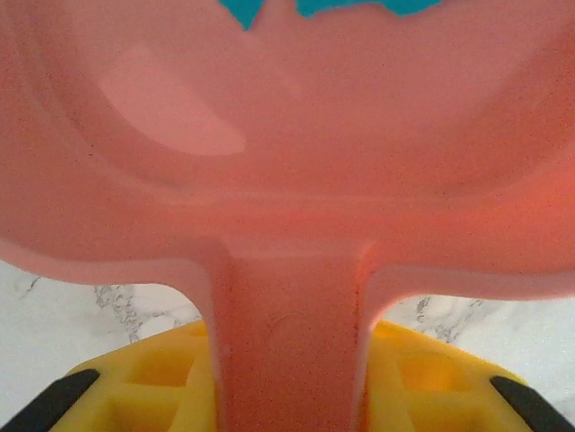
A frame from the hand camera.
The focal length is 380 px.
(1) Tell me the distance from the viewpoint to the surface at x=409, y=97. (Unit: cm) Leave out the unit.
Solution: 8.5
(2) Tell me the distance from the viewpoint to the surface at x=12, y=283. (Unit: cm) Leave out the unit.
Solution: 12.8
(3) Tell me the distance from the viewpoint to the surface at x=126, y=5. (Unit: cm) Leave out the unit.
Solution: 8.2
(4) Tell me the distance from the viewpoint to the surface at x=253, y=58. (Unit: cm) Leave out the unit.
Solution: 8.4
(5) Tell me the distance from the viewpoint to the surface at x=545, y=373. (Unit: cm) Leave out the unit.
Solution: 12.6
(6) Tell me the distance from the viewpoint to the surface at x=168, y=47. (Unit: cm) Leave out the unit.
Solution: 8.5
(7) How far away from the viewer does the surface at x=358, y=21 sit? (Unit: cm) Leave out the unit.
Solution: 8.0
